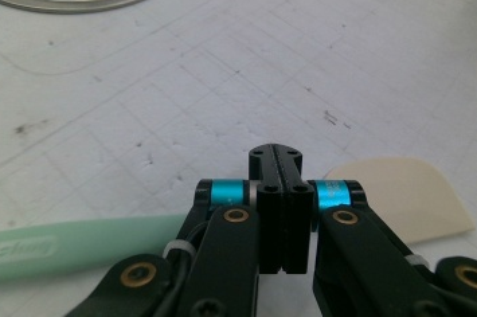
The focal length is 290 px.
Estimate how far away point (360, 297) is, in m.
0.051
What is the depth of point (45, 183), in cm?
11.9
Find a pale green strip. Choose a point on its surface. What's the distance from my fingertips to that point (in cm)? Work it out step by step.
Where the fingertips would meet: pixel (269, 175), depth ~ 11.4 cm
Pale green strip: pixel (61, 247), depth ~ 10.3 cm
Forward = object depth - fingertip depth = 10.3 - 11.4 = -1.1 cm
Right of the fingertips ~ -7.5 cm
Down from the fingertips ~ 2.5 cm
Distance = sqrt(forward**2 + right**2 + down**2) = sqrt((-1.1)**2 + (-7.5)**2 + 2.5**2) = 8.0 cm
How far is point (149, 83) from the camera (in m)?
0.152
